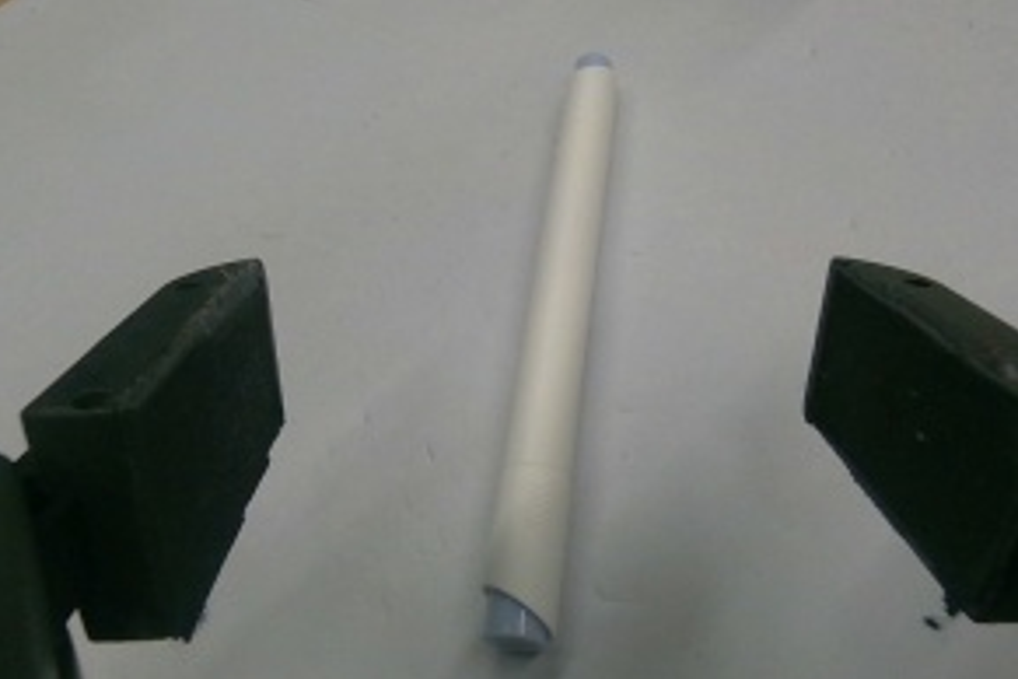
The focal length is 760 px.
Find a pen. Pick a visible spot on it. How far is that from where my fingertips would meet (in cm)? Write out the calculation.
Where the fingertips would meet: at (541, 325), depth ≈ 10.8 cm
Pen: at (554, 358), depth ≈ 15.1 cm
Ahead = object depth - fingertip depth = 15.1 - 10.8 = 4.3 cm
Right of the fingertips ≈ 0.5 cm
Down from the fingertips ≈ 0.5 cm
Distance = √(ahead² + right² + down²) = √(4.3² + 0.5² + 0.5²) = 4.4 cm
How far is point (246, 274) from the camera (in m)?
0.10
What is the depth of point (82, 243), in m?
0.22
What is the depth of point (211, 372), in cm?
8.8
